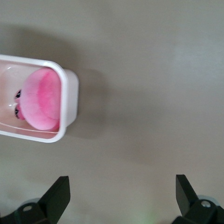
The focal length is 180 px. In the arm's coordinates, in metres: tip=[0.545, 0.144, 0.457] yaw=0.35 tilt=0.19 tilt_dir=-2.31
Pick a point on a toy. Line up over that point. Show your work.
Toy: at (41, 101)
Going straight down, the gripper lands at: (153, 103)
Offset right in the image ≈ -0.308 m
Offset up in the image ≈ 0.025 m
Image right, in the arm's axes = (cos(yaw), sin(yaw)) = (cos(0.35), sin(0.35)) = (0.939, 0.343)
Image up, in the arm's axes = (-sin(yaw), cos(yaw)) = (-0.343, 0.939)
Move = offset right × image right + offset up × image up = -0.308 × (0.939, 0.343) + 0.025 × (-0.343, 0.939) = (-0.298, -0.082) m
Target = tip + move = (0.545, 0.144) + (-0.298, -0.082) = (0.247, 0.062) m
Distance to move = √((-0.298)² + (-0.082)²) = 0.309 m
Already lined up (within 0.02 m)? 0.309 ≥ 0.02, so no
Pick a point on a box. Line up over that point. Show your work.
Box: at (69, 101)
Going straight down, the gripper lands at: (153, 103)
Offset right in the image ≈ -0.244 m
Offset up in the image ≈ 0.020 m
Image right, in the arm's axes = (cos(yaw), sin(yaw)) = (cos(0.35), sin(0.35)) = (0.939, 0.343)
Image up, in the arm's axes = (-sin(yaw), cos(yaw)) = (-0.343, 0.939)
Move = offset right × image right + offset up × image up = -0.244 × (0.939, 0.343) + 0.020 × (-0.343, 0.939) = (-0.236, -0.065) m
Target = tip + move = (0.545, 0.144) + (-0.236, -0.065) = (0.309, 0.079) m
Distance to move = √((-0.236)² + (-0.065)²) = 0.245 m
Already lined up (within 0.02 m)? 0.245 ≥ 0.02, so no
